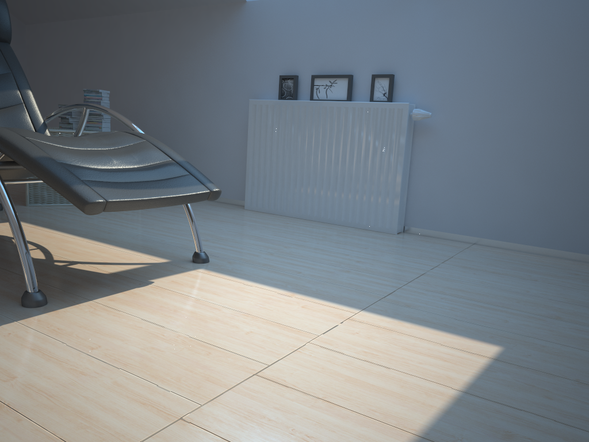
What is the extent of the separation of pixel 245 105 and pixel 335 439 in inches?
124

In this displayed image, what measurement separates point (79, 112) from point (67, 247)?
5.64 ft

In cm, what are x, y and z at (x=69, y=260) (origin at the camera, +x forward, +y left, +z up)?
(215, 95, -17)

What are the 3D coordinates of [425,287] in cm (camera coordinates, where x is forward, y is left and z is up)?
(207, -53, -27)

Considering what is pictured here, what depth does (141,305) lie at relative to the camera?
1671mm

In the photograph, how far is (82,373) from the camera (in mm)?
1203

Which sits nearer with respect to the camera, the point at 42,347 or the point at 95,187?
the point at 42,347

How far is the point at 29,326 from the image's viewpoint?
146cm

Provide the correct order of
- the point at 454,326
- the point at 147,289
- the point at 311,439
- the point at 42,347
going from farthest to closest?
1. the point at 147,289
2. the point at 454,326
3. the point at 42,347
4. the point at 311,439

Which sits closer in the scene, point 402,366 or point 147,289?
point 402,366

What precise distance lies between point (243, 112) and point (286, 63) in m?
0.51

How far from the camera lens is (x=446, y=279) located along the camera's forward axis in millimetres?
2204

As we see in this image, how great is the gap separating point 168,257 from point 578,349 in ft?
5.34

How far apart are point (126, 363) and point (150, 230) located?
1.66m

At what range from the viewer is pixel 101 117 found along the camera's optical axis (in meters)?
3.63

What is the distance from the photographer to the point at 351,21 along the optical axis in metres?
3.29

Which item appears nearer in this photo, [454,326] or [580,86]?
[454,326]

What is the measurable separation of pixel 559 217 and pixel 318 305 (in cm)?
170

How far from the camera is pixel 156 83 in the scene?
14.2ft

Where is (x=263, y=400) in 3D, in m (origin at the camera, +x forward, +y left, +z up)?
(1.13, 0.07, -0.40)

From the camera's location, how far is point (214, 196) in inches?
79.7

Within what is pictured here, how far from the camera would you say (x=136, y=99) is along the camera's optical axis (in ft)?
14.7

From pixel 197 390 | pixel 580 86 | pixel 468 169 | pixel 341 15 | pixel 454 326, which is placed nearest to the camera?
pixel 197 390
